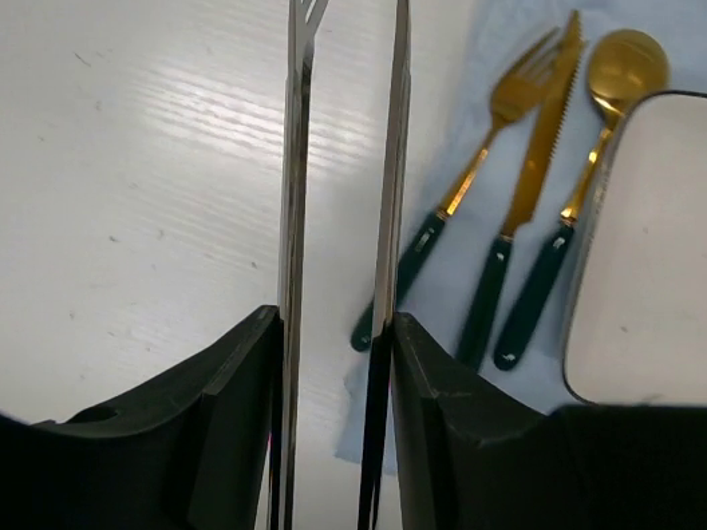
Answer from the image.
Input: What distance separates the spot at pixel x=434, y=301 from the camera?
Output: 27.5 cm from the camera.
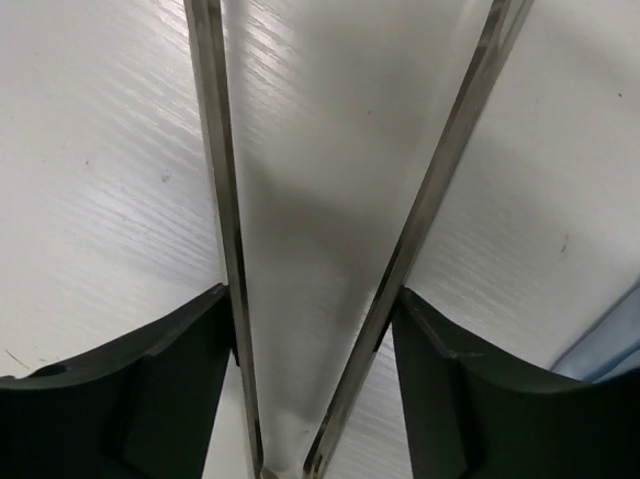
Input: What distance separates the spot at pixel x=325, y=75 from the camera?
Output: 12.3 cm from the camera.
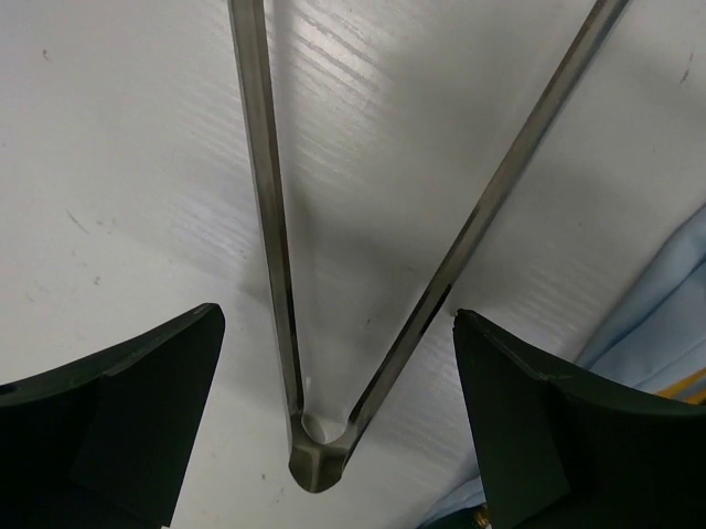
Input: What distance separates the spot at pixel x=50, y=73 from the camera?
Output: 14.3 cm from the camera.
